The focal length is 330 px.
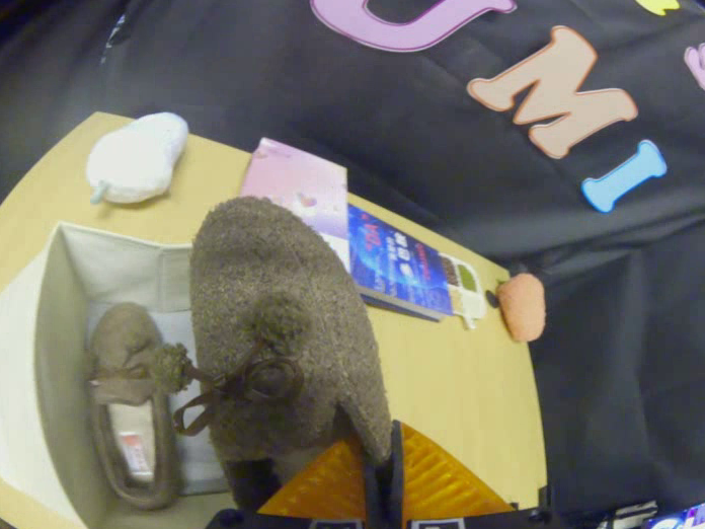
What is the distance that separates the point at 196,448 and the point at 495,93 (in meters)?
0.836

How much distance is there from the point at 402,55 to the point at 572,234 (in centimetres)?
78.8

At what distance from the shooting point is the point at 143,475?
0.213 m

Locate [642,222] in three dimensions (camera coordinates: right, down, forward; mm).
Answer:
(942, -204, 784)

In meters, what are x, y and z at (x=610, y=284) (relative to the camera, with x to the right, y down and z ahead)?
(0.927, 0.050, 0.942)

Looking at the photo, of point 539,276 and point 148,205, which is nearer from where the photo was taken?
point 148,205

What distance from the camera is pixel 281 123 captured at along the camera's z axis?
2.206ft

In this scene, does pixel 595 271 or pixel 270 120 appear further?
pixel 595 271

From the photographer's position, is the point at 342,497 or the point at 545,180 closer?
the point at 342,497

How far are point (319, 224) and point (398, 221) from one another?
33.1 cm

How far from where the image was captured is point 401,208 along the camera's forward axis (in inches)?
34.64

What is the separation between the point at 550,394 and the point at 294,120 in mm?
1315

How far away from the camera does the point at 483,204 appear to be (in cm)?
83.9

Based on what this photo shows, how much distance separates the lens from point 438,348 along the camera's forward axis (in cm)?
57.6

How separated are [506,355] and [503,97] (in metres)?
0.679

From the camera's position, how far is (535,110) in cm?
58.1

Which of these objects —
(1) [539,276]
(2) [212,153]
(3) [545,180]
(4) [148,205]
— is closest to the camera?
(4) [148,205]

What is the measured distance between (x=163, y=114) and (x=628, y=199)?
116.0 cm

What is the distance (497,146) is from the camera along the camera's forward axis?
26.85 inches

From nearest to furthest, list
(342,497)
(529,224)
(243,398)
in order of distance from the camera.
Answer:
(342,497), (243,398), (529,224)

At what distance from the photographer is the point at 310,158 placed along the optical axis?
537 mm

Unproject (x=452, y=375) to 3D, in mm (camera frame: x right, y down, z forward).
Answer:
(180, 230, 554)

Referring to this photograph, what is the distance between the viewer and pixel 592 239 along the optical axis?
0.888 m
